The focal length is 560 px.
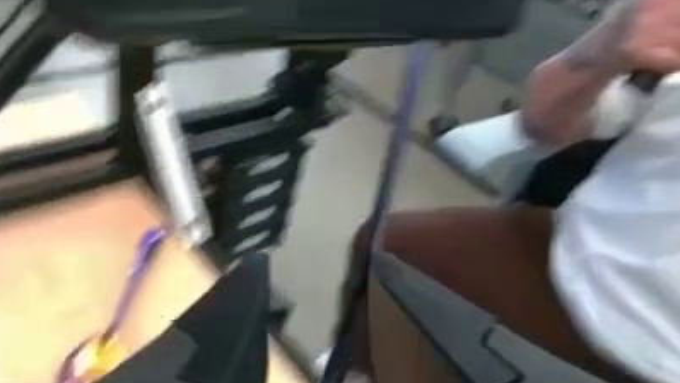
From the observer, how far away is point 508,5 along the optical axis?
10.0 centimetres

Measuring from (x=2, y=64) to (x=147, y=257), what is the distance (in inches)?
7.96

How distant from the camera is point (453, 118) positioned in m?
2.639

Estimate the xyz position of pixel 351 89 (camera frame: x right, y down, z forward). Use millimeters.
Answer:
(49, -513, 2810)

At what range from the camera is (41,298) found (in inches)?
16.61

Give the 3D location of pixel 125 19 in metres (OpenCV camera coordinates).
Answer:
(-0.038, -0.031, 0.095)

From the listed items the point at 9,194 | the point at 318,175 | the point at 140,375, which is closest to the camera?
the point at 140,375

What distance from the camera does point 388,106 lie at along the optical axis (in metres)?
2.741

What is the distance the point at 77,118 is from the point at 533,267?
0.696m

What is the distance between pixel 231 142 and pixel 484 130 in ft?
1.693

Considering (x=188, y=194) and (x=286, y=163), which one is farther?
(x=286, y=163)

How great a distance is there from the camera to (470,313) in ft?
0.265

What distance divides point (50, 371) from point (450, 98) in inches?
98.73

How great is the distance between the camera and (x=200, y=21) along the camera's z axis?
0.097 metres

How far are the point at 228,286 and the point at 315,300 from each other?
1556mm

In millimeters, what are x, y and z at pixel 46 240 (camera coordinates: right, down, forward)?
(-263, 44, 470)

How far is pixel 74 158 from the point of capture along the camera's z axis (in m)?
0.544

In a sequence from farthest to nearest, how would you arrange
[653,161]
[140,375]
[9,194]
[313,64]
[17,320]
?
1. [653,161]
2. [313,64]
3. [9,194]
4. [17,320]
5. [140,375]

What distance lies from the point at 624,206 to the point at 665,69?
1.200 ft

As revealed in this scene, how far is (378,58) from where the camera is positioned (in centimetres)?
322.0

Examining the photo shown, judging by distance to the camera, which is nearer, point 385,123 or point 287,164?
point 287,164

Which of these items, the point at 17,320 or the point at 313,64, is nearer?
the point at 17,320

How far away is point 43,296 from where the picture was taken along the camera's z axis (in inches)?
16.69
